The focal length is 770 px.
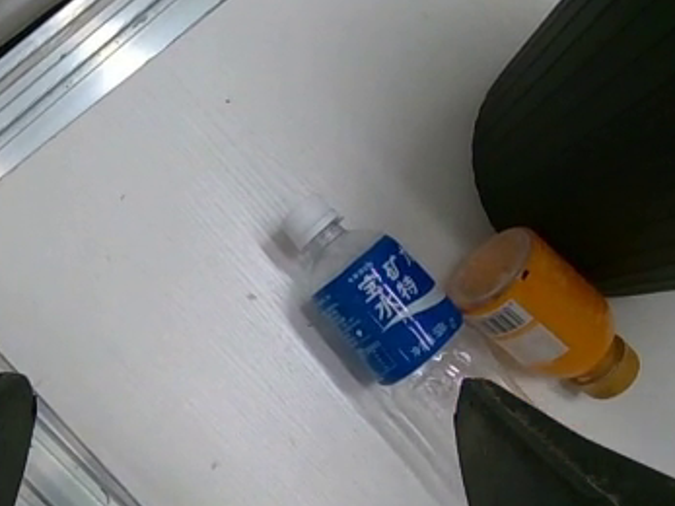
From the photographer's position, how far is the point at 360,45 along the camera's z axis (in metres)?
0.522

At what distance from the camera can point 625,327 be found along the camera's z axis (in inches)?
20.74

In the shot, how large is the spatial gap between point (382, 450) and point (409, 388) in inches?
1.66

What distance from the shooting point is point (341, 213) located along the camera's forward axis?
495 millimetres

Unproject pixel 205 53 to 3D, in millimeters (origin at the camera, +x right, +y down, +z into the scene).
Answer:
(-85, -128, 495)

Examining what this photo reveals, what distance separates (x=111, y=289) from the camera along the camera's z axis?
0.448 meters

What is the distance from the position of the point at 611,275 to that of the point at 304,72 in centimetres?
22.9

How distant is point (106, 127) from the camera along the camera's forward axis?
0.469 metres

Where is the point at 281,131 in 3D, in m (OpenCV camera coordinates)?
(-0.037, -0.078, 0.496)

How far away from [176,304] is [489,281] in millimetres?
187

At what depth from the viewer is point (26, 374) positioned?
42.4 centimetres

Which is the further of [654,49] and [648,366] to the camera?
[648,366]

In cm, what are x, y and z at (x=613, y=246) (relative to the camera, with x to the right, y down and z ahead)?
(14.8, -0.3, 42.5)

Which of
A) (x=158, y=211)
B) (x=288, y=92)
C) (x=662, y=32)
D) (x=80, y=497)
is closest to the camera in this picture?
(x=662, y=32)

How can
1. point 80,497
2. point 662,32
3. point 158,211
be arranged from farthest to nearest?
point 158,211, point 80,497, point 662,32

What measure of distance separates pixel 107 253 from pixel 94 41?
0.144 m

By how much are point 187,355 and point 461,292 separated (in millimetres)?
172

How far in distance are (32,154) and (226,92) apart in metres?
0.128

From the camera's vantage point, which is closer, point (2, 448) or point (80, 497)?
point (2, 448)

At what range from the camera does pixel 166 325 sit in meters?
0.451

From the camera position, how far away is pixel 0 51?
49.1 centimetres

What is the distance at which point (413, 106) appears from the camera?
523mm

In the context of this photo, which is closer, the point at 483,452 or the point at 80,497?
the point at 483,452
